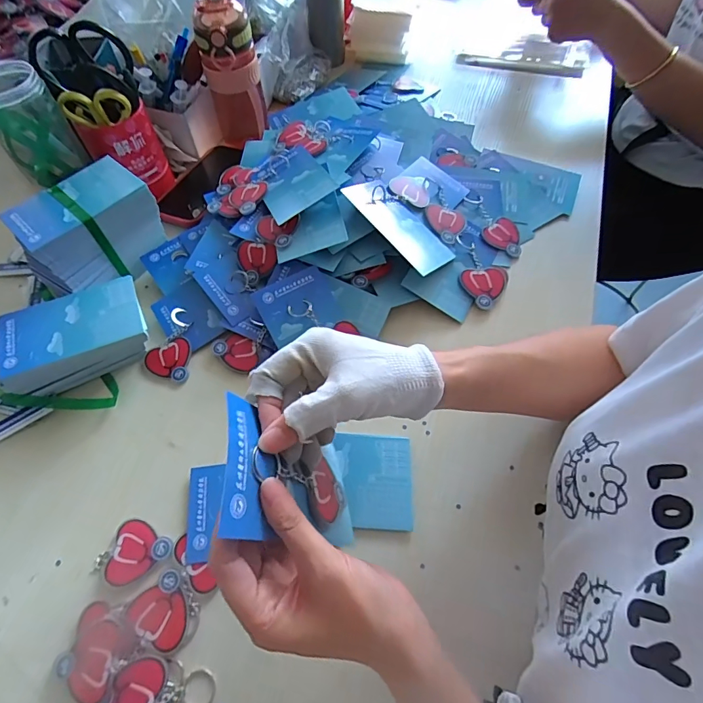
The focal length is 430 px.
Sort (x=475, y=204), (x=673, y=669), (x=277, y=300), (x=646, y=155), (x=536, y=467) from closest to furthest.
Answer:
1. (x=673, y=669)
2. (x=536, y=467)
3. (x=277, y=300)
4. (x=475, y=204)
5. (x=646, y=155)

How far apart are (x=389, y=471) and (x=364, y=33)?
76.9 cm

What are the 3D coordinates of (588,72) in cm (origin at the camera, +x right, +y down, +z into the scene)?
(41.1, -48.7, 74.9)

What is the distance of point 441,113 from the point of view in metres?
0.696

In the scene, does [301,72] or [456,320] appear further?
[301,72]

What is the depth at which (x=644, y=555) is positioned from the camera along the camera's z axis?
24.0cm

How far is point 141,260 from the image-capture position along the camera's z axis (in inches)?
20.07

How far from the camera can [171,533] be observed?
14.88 inches

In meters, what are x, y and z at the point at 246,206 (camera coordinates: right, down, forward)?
(-0.127, -0.177, 0.504)

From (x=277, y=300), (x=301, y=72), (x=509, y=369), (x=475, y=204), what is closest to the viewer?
(x=509, y=369)

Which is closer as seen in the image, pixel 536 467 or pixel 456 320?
pixel 536 467

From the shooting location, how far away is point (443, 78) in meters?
0.753

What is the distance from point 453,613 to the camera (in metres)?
0.354

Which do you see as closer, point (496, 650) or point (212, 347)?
point (496, 650)

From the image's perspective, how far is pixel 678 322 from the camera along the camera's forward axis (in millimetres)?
314

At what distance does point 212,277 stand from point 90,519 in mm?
264

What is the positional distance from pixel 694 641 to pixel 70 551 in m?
0.425

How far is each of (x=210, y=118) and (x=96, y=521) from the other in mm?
562

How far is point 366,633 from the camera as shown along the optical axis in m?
0.234

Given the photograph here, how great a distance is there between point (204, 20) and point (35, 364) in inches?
18.25

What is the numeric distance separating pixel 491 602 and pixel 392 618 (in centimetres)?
16.1

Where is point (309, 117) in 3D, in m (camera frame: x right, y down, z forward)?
(-0.067, -0.371, 0.654)

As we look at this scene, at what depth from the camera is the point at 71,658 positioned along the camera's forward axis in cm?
33.3
